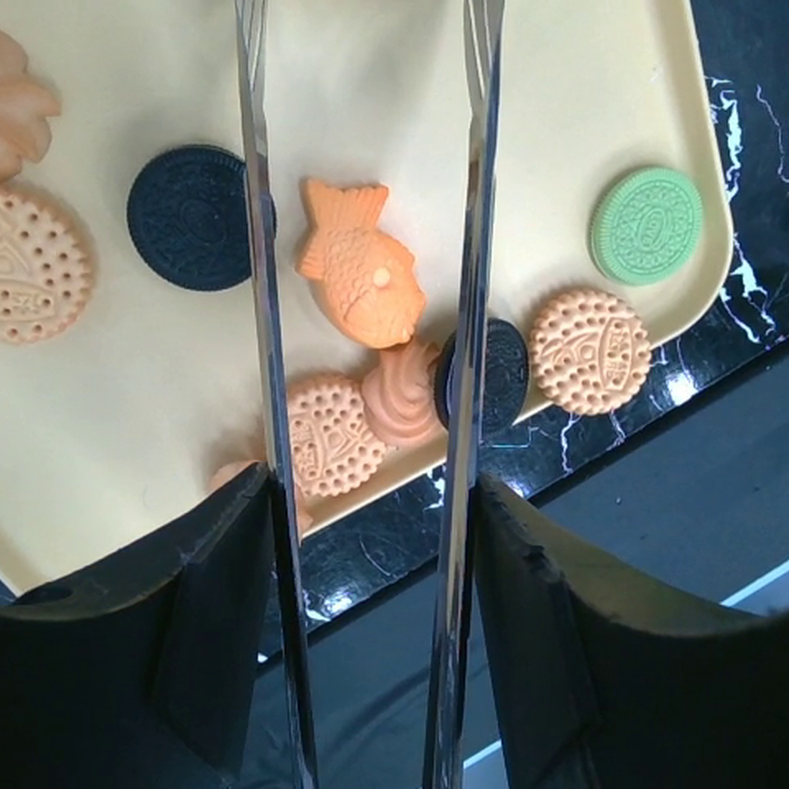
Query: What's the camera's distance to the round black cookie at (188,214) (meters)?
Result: approx. 0.201 m
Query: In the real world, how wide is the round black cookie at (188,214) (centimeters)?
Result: approx. 3.6 cm
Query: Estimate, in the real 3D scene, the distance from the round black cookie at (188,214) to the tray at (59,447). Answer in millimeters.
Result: approx. 98 mm
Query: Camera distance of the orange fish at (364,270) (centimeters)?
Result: approx. 21.8 cm
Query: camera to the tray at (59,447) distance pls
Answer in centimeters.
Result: approx. 23.1 cm
